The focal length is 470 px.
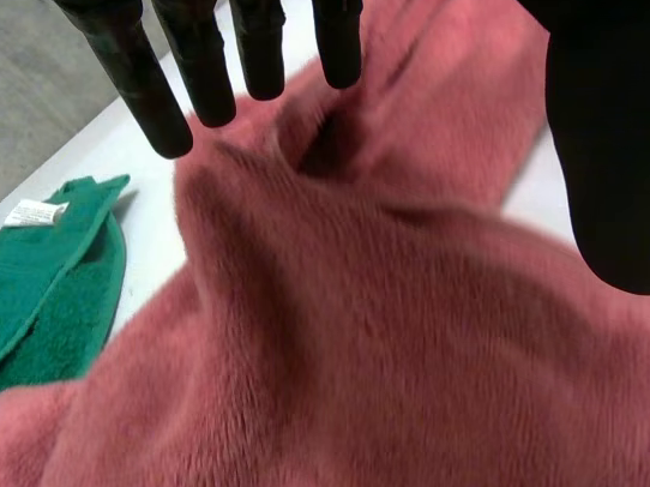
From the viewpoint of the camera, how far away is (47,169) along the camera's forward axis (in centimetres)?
64.5

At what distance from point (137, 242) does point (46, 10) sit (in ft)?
1.77

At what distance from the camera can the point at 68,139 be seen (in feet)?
2.37

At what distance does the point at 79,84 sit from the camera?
28.21 inches

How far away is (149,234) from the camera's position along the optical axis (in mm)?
330

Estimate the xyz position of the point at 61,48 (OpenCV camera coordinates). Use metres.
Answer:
(-0.378, -0.281, 0.693)

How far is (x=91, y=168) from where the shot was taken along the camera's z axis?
0.52 meters

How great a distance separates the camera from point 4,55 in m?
0.65

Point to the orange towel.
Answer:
(383,350)

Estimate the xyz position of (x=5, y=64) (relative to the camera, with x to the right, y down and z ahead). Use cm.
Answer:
(-43.1, -24.3, 65.3)

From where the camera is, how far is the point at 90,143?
611mm

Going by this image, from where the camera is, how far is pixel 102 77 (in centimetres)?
73.6
